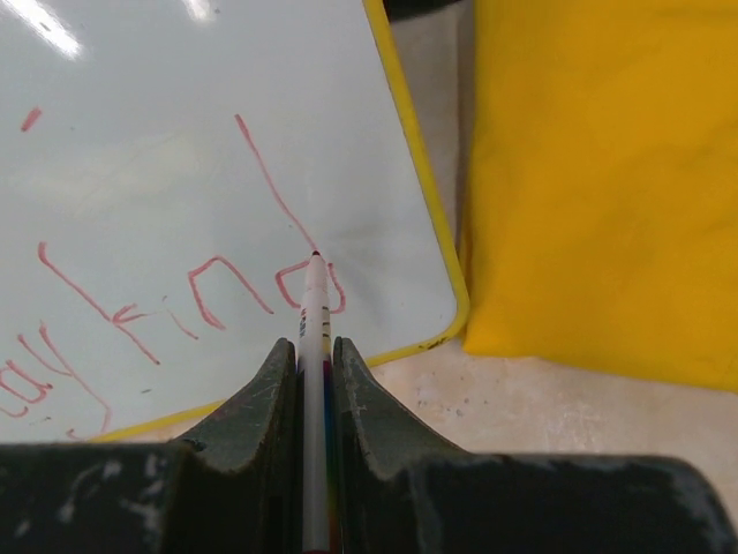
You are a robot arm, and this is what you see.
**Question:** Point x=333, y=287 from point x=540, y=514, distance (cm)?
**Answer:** about 20.0 cm

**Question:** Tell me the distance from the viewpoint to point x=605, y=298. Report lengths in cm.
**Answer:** about 23.9 cm

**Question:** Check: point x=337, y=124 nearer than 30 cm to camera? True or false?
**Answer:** true

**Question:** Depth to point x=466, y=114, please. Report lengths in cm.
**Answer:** about 32.2 cm

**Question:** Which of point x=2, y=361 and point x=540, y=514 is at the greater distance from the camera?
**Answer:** point x=2, y=361

